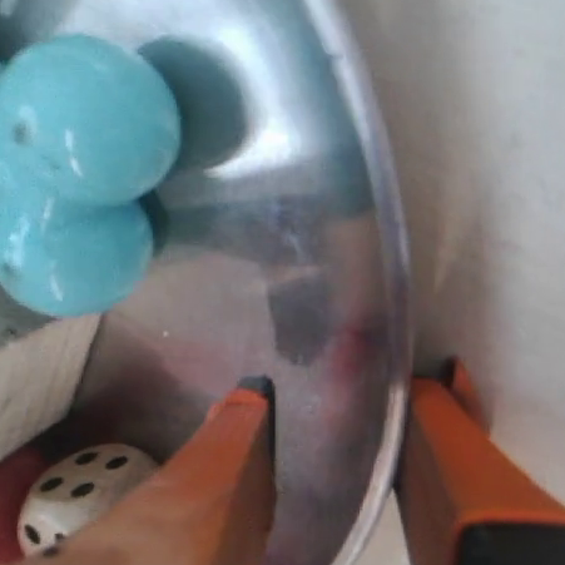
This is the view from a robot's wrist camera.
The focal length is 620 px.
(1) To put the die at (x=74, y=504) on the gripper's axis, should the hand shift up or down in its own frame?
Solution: down
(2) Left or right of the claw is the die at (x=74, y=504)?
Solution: left
